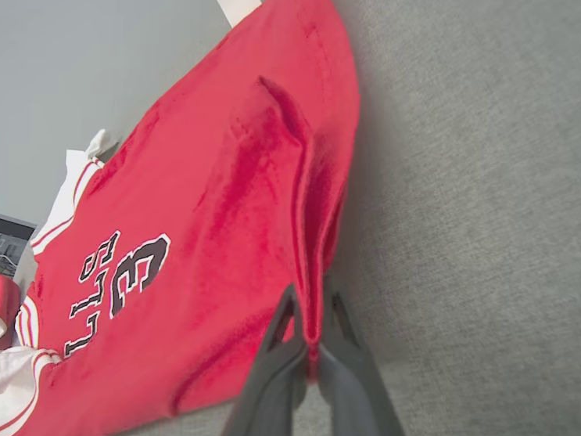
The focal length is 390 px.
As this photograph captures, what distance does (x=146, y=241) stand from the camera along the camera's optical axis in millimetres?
252

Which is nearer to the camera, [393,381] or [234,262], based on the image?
[393,381]

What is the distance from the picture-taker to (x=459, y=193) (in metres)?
0.125

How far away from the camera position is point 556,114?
0.113 m

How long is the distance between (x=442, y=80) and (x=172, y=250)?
0.162 metres

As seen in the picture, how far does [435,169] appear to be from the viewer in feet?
0.440

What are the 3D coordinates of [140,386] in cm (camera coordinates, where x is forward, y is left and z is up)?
(19.4, 7.5, -8.4)

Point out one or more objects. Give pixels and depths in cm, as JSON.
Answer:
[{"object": "jersey", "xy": [214, 202], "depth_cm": 18.7}]

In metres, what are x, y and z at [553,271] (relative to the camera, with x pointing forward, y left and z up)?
(0.100, -0.071, -0.014)

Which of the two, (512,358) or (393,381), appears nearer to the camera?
(512,358)

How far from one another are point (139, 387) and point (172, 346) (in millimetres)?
30

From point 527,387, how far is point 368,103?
0.121 m

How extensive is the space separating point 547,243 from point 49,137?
920mm

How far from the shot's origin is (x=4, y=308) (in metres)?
0.441

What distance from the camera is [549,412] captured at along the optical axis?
0.298 feet

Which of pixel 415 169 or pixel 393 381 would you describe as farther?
pixel 415 169

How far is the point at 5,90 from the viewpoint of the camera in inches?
27.93

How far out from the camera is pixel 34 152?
837 millimetres
